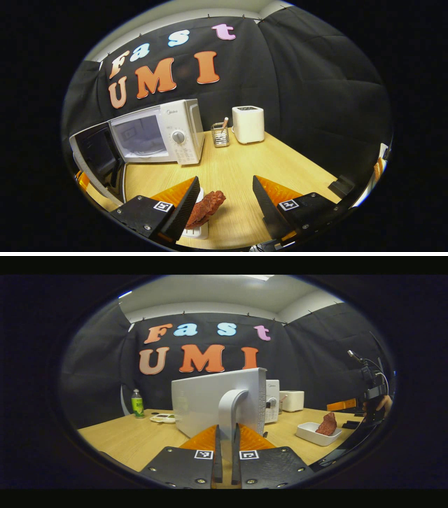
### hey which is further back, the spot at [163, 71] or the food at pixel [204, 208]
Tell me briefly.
The spot at [163, 71], by depth.

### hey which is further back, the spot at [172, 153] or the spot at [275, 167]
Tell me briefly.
The spot at [172, 153], by depth.

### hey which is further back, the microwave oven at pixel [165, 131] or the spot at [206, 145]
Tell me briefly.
The spot at [206, 145], by depth.

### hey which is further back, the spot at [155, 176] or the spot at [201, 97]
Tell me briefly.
The spot at [201, 97], by depth.

